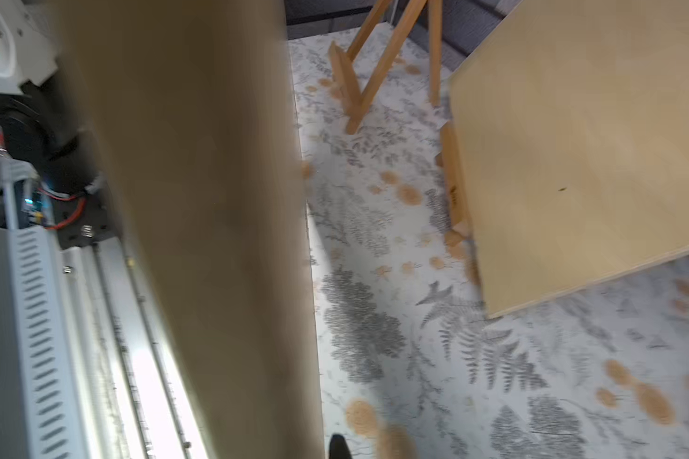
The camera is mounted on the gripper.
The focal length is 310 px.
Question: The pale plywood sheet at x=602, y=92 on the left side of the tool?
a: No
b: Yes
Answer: a

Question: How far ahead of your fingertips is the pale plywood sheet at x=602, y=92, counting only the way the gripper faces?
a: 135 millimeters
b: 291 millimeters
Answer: b

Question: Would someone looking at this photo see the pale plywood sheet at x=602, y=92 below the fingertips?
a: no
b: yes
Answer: a

